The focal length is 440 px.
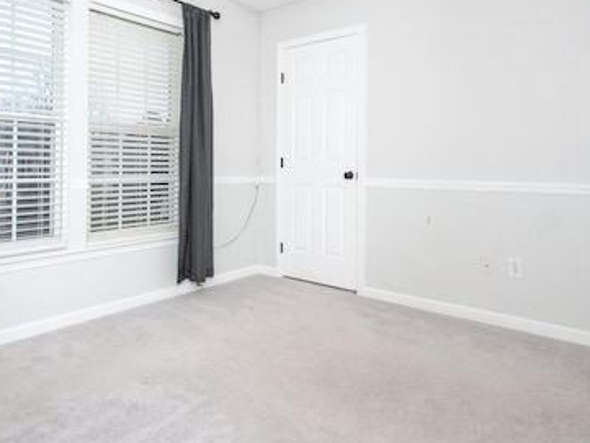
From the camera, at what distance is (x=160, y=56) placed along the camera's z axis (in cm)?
338

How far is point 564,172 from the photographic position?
2.76 metres

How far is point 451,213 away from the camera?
322cm

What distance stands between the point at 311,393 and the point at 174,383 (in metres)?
0.68

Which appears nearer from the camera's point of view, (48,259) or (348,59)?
(48,259)

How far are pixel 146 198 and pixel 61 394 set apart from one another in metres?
1.67

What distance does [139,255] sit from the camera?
11.1ft

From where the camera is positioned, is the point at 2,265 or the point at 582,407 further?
the point at 2,265

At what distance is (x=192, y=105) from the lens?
3.44m

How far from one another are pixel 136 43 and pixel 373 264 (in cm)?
257

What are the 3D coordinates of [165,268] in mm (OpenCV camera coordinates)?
(-1048, 363, 3583)

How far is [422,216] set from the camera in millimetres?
3365

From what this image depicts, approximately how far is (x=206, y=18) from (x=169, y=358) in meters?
2.68

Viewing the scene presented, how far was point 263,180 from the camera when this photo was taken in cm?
433

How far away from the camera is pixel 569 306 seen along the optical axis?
2.81m

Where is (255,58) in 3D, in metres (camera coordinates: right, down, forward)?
(-0.40, -1.65, 4.19)

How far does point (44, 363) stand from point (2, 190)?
41.9 inches

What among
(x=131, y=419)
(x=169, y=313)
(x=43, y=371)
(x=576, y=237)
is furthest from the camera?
(x=169, y=313)

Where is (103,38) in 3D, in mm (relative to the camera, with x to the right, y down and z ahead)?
(-1387, -1332, 3005)

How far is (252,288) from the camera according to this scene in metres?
3.89

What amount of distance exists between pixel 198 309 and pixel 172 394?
122 cm

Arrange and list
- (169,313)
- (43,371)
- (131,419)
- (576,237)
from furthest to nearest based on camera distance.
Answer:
(169,313)
(576,237)
(43,371)
(131,419)

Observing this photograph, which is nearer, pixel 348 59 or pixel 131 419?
pixel 131 419
